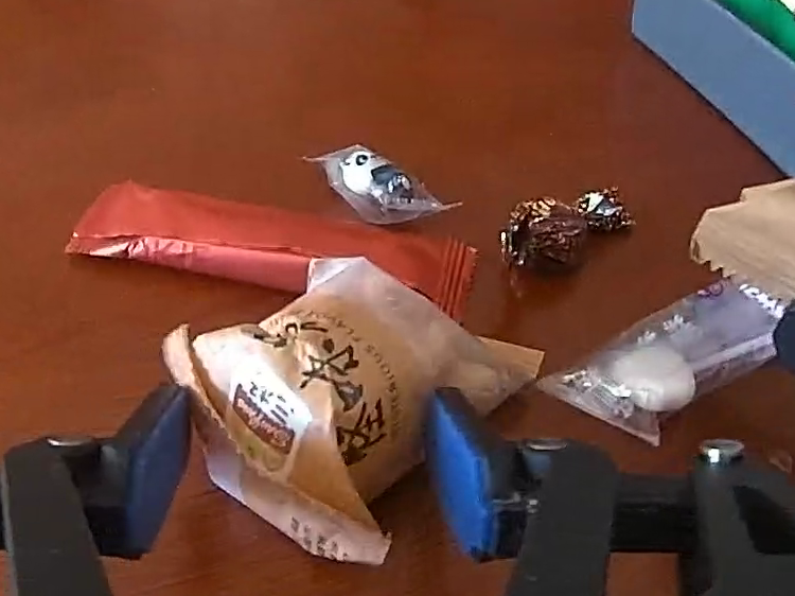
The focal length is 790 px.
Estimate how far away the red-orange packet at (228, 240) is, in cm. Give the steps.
Real size ≈ 12.2 cm
Endpoints: (84, 215), (472, 283)
Size in the image = √((472 - 84)² + (283 - 215)²) = 394 px
Depth = focal length × real size / size in the image = 790 × 12.2 / 394 = 24.5 cm
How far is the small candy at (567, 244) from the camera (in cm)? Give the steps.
Real size ≈ 2.0 cm
Endpoints: (562, 202), (570, 269)
Size in the image = √((570 - 562)² + (269 - 202)²) = 67 px
Depth = focal length × real size / size in the image = 790 × 2.0 / 67 = 23.6 cm
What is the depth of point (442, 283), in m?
0.21
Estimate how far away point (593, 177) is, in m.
0.26
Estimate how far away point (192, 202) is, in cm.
24.0
